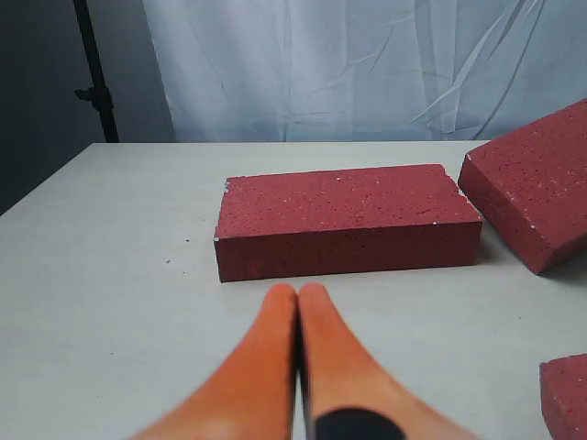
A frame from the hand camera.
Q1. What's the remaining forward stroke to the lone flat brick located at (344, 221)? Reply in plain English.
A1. To be level with the lone flat brick located at (344, 221), the gripper must still advance 0.271 meters.

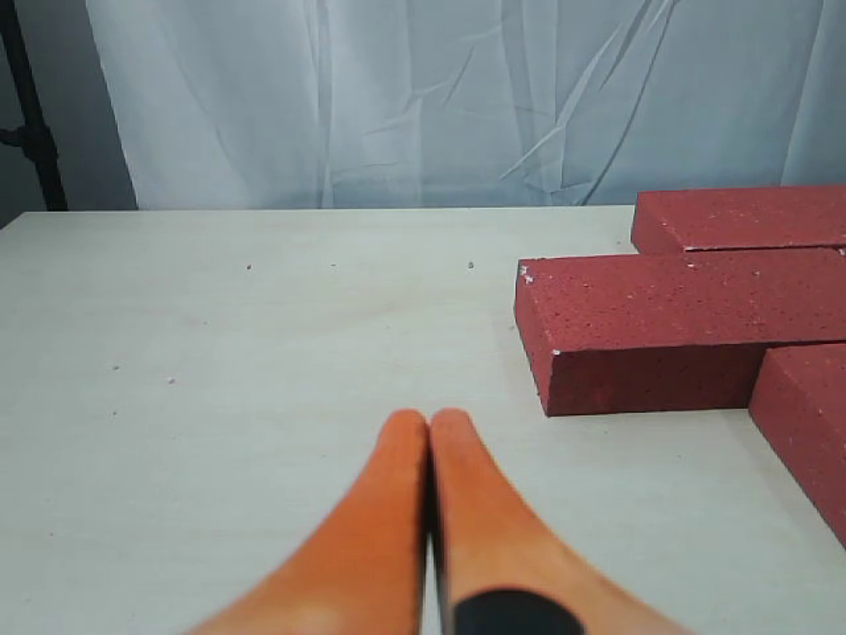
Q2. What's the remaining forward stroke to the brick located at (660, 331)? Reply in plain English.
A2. To be level with the brick located at (660, 331), the gripper must still advance 0.262 meters.

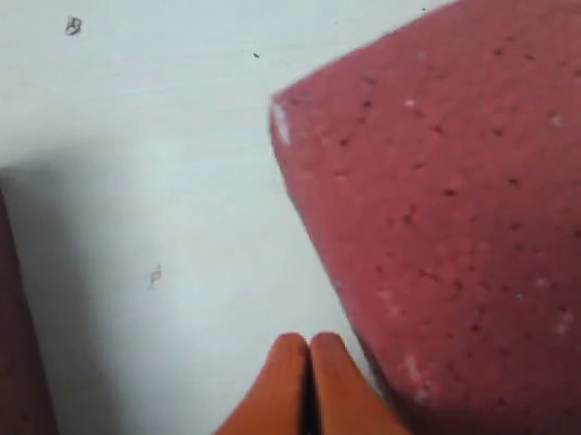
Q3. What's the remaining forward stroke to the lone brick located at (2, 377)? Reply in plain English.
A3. To be level with the lone brick located at (2, 377), the gripper must still advance 0.008 meters.

